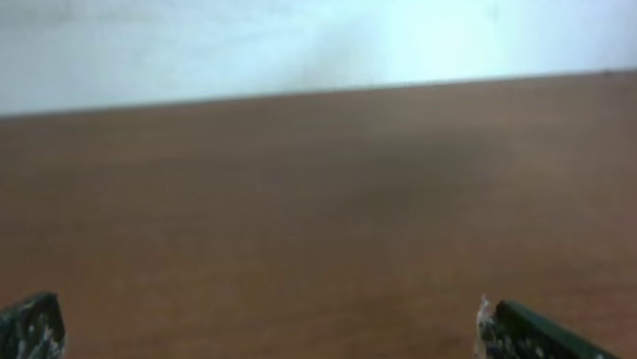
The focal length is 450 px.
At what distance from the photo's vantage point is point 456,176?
0.461 metres

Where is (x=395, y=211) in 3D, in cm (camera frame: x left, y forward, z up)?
(-6.8, 40.8, -2.9)

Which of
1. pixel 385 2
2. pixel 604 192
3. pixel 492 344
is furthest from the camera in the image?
pixel 385 2

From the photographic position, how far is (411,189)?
0.438 metres

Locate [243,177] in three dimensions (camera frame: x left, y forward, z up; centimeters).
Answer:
(7.7, 45.0, 0.2)

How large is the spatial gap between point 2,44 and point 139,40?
0.546 feet

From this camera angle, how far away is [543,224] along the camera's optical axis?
0.399 meters

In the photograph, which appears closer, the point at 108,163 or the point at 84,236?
the point at 84,236

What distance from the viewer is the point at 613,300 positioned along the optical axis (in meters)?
0.329

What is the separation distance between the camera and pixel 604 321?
314 millimetres

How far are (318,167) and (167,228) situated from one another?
167mm

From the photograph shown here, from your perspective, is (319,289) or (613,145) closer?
(319,289)

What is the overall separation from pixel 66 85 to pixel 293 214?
380mm

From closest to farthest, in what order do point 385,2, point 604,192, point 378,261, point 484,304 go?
point 484,304, point 378,261, point 604,192, point 385,2

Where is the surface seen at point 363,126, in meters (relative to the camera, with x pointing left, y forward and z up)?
(-0.054, 0.550, 0.065)

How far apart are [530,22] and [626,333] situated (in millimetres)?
492

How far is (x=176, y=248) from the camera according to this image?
14.12 inches

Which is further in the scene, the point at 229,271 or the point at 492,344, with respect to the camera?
the point at 229,271

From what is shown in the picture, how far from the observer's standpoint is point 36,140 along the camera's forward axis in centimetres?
50.3

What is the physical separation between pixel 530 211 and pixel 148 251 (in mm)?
334

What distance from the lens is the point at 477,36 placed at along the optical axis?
0.650 metres

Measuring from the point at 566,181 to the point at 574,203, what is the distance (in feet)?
0.125

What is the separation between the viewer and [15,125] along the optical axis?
1.758 ft
